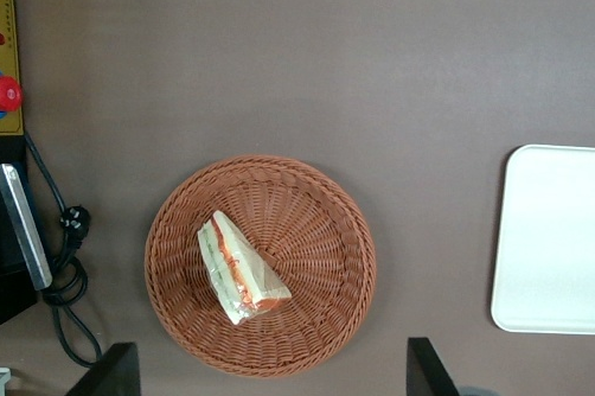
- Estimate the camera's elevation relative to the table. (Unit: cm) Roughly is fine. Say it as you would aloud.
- Sixty-two centimetres.
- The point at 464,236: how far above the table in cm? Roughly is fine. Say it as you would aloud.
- Zero centimetres.
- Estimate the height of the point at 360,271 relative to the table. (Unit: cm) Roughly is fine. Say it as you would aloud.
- Four centimetres.
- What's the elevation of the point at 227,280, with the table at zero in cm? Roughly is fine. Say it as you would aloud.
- Ten centimetres.
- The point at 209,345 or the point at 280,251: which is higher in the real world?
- The point at 209,345.
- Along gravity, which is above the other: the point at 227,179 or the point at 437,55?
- The point at 227,179.
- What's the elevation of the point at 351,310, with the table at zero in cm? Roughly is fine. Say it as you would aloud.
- Four centimetres.
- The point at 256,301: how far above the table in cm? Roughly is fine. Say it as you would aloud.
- Thirteen centimetres.
